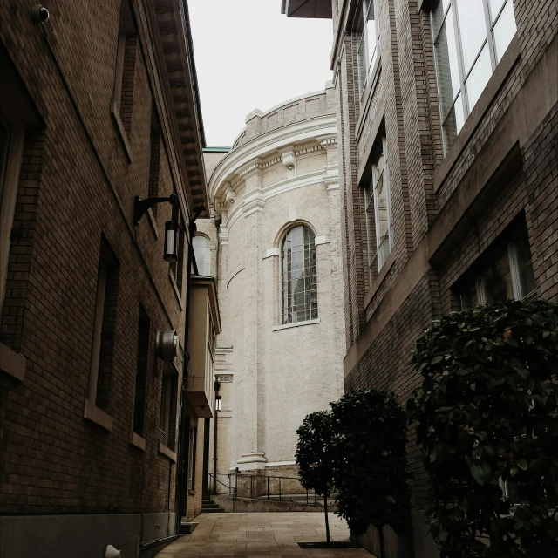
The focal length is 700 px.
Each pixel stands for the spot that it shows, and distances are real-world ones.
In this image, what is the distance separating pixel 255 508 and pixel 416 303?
18.6 meters

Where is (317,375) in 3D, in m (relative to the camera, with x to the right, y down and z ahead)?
(1.62, 4.01, 29.02)

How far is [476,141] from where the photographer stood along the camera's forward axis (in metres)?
7.86

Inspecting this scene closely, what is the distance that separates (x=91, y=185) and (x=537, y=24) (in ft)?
15.4

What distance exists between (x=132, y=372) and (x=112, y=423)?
1.85 m

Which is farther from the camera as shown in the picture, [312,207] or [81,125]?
[312,207]

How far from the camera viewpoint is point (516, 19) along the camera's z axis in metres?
6.56

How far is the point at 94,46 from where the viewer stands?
7754 millimetres

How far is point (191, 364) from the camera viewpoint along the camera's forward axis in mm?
17328

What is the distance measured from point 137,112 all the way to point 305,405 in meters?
20.3

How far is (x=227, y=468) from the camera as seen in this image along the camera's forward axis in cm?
3186

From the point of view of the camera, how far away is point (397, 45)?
462 inches

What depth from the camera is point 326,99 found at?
105ft

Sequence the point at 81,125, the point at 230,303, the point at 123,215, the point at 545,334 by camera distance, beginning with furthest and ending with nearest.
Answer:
the point at 230,303 → the point at 123,215 → the point at 81,125 → the point at 545,334

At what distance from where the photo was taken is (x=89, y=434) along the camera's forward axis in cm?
744

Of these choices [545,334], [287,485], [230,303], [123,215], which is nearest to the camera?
[545,334]

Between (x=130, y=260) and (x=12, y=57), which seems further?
(x=130, y=260)

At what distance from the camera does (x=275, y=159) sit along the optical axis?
107ft

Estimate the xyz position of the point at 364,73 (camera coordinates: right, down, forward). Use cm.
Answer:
(196, -468, 1588)

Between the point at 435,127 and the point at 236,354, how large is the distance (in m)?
24.1

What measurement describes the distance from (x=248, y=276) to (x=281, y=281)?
5.25 ft

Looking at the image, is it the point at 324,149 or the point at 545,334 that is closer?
the point at 545,334

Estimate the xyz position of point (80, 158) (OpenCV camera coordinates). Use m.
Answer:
(-2.01, -1.22, 7.05)
